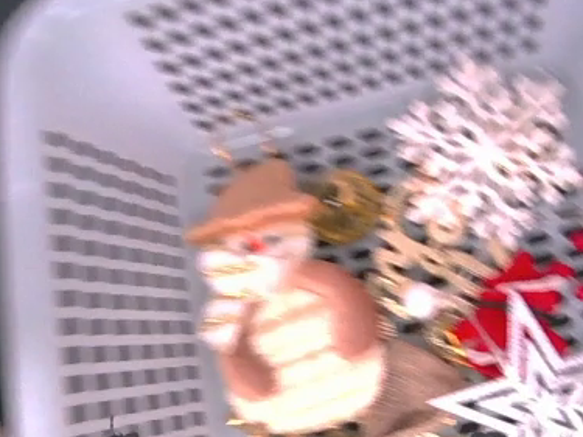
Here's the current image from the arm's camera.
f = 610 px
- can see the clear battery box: nope
- white star position in the image: <551, 400>
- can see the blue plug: nope
